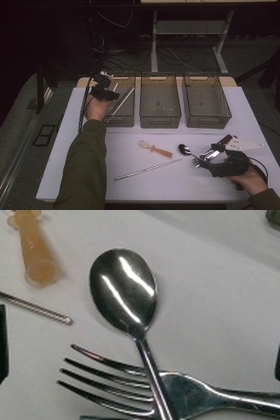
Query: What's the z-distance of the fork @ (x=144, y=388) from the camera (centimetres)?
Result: 14.9
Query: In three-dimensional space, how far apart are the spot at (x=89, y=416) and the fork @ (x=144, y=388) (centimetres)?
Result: 2.7
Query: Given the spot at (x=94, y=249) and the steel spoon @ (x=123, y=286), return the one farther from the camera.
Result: spot at (x=94, y=249)
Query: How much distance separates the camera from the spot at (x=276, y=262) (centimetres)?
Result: 19.1
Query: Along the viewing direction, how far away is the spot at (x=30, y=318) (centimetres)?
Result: 18.0
